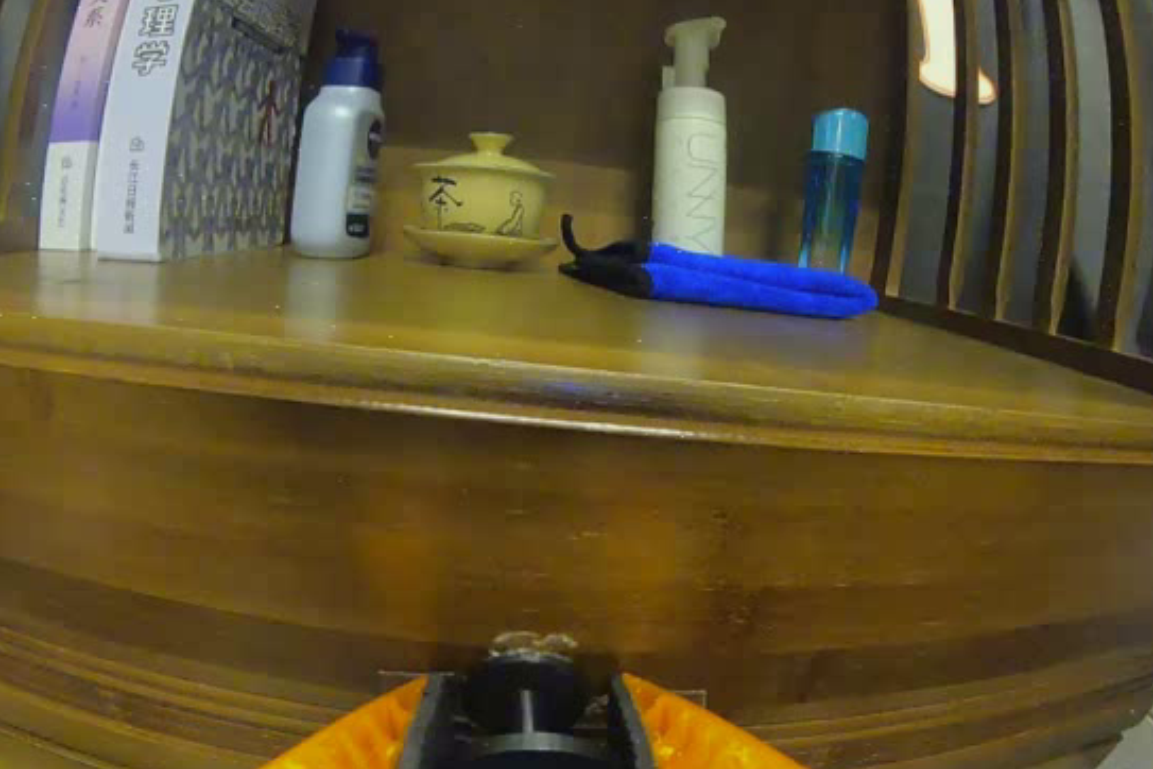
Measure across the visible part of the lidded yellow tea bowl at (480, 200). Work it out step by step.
Actual span ≈ 6.8 cm
Edges: (415, 198), (545, 202)
Apparent span = √((545 - 415)² + (202 - 198)²) = 130 px
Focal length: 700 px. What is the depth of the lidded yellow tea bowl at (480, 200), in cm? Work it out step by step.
Depth = focal length × actual span / apparent span = 700 × 6.8 / 130 = 36.6 cm
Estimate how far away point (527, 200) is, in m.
0.345
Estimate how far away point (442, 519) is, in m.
0.132
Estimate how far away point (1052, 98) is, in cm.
25.9
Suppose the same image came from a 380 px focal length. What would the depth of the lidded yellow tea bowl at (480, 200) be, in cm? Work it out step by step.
Depth = focal length × actual span / apparent span = 380 × 6.8 / 130 = 19.9 cm
